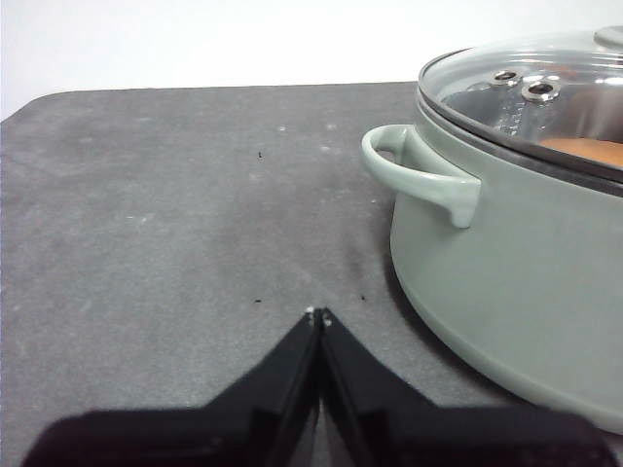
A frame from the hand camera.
distance from camera to the pot located at [516, 264]:
186mm
lens-to-point at [466, 210] distance:
192mm
foreground pick, the point at [183, 55] vs the point at [334, 352]:
the point at [334, 352]
the point at [344, 233] depth value:
370mm
farthest of the point at [88, 290] and the point at [410, 22]:
the point at [410, 22]
the point at [284, 313] camera range:
292mm
